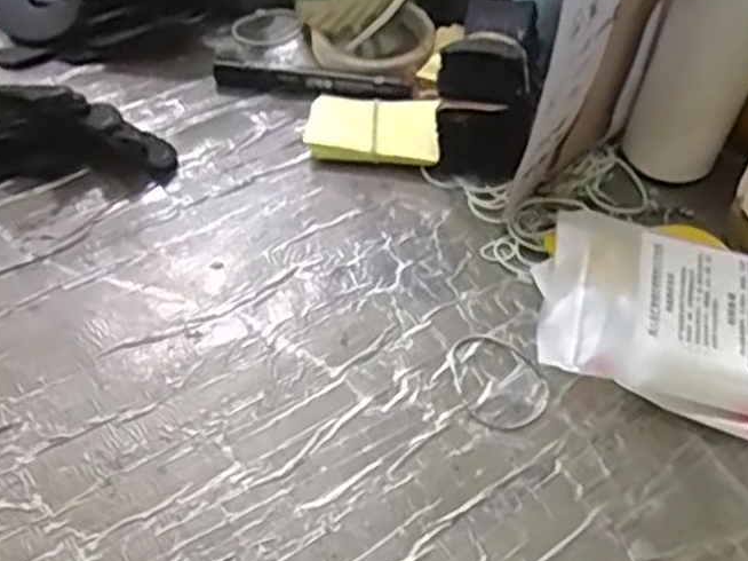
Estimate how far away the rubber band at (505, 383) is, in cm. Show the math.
Endpoints: (468, 336), (522, 430)
True size ≈ 6.1 cm
Size in pixels = √((522 − 468)² + (430 − 336)²) = 108 px
Focal length ≈ 830 px
Distance = focal length × true size ÷ size in pixels = 830 × 6.1 ÷ 108 = 46.9 cm
